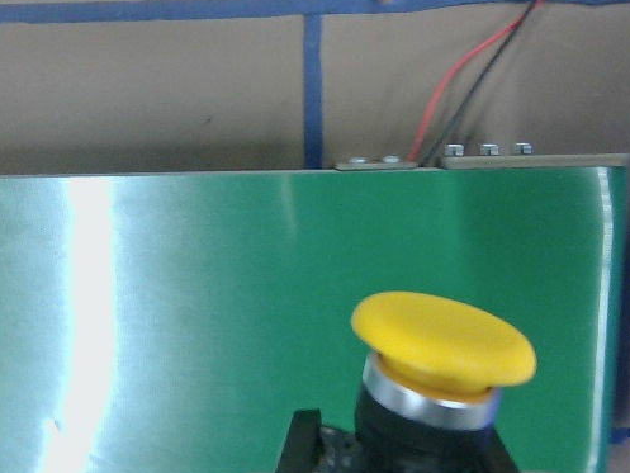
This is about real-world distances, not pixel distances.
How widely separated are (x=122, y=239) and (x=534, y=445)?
0.758 feet

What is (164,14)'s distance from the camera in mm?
346

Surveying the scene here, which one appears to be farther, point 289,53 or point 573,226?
point 289,53

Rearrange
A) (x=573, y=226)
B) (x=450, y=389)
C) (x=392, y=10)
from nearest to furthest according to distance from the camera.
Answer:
(x=450, y=389), (x=573, y=226), (x=392, y=10)

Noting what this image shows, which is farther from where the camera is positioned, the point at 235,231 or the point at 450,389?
the point at 235,231

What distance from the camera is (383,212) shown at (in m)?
0.282

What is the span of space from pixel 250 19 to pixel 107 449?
0.246 meters

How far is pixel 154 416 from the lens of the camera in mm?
302

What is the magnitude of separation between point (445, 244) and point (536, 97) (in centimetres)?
12.0

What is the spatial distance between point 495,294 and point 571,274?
0.039 m

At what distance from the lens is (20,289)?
30.1cm

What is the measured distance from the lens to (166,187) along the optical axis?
288mm

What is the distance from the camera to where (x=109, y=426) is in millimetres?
304

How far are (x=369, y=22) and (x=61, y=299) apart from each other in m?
0.224

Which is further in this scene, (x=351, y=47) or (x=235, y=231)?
(x=351, y=47)

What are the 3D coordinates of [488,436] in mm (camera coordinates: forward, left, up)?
(135, -40, -47)

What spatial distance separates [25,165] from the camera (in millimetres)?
364

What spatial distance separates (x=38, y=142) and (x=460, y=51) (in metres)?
0.256

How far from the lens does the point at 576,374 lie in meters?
0.290

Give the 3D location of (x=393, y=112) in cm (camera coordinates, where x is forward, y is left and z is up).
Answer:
(34.4, -4.6, 7.3)

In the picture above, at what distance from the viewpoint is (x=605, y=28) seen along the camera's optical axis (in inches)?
12.93

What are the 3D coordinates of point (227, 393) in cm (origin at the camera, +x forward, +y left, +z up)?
(29.9, 4.4, -7.9)

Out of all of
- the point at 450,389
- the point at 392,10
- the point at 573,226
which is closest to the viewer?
the point at 450,389
